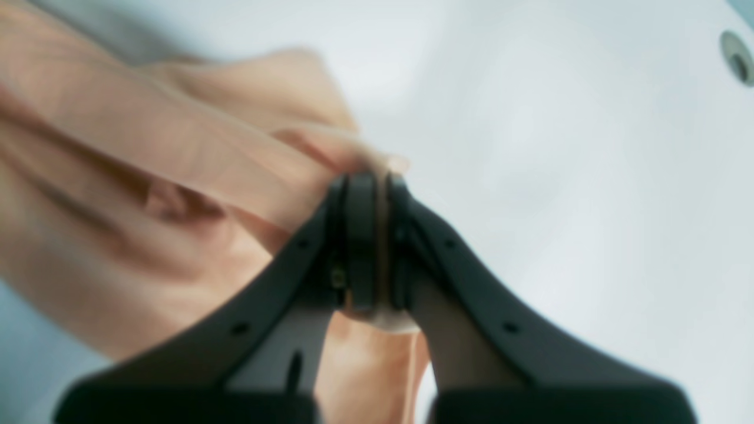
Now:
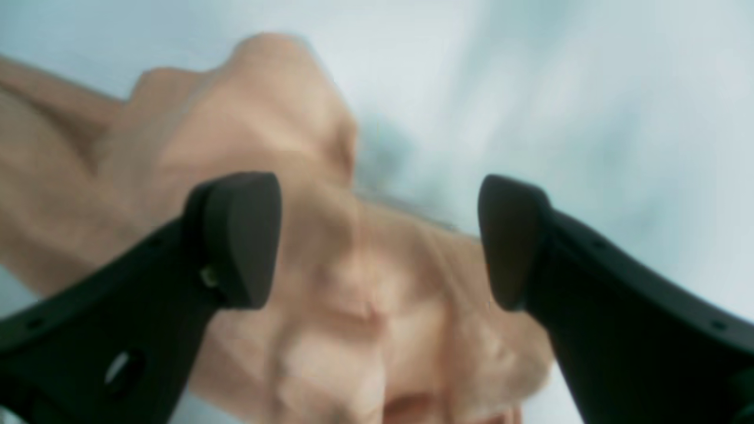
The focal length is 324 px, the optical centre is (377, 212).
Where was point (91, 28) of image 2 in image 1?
out of view
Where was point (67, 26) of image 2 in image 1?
out of view
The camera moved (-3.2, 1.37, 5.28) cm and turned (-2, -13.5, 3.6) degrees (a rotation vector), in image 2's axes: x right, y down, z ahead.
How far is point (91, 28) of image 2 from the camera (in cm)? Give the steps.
Match in image 1: out of view, so can't triangulate
Estimated depth ≈ 23.5 cm
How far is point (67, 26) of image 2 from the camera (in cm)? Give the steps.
Match in image 1: out of view, so can't triangulate
Estimated depth ≈ 23.6 cm
